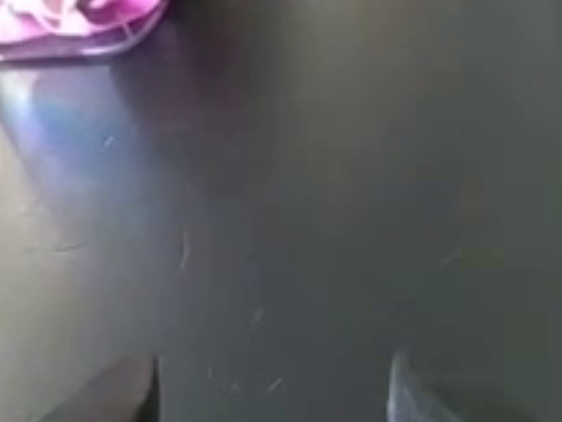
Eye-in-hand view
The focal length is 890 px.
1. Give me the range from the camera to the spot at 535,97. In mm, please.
377 millimetres
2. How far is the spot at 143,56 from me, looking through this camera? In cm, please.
49.9 centimetres
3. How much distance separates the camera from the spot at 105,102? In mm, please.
483 millimetres
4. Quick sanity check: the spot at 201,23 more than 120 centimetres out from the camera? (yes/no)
No
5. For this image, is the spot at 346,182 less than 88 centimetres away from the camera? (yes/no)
Yes
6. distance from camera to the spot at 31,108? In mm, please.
505 millimetres
